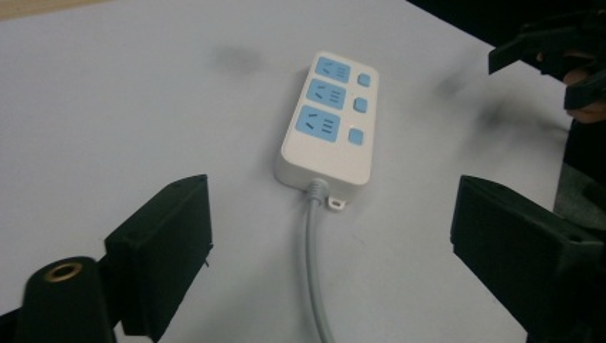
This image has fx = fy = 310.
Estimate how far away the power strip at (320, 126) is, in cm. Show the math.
True size ≈ 6.8 cm
Opposite edges: (293, 117), (371, 145)
Size in pixels = sqrt((371 - 293)^2 + (145 - 117)^2) = 83 px
Distance from the camera = focal length * true size / size in pixels = 310 * 6.8 / 83 = 25.4 cm
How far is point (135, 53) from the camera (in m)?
0.301
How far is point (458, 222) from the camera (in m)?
0.093
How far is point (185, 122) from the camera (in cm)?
26.2
